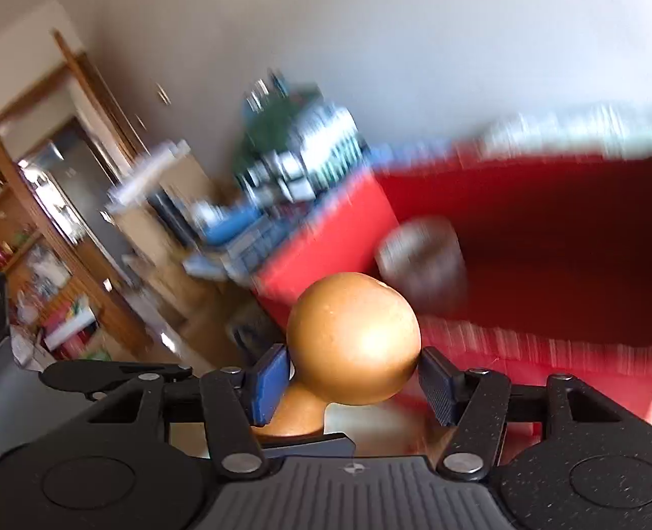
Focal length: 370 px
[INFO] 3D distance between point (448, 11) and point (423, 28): 70 mm
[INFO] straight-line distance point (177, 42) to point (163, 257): 792 mm
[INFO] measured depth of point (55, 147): 2867 mm
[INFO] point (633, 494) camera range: 36 mm
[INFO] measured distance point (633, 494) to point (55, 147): 4091 mm
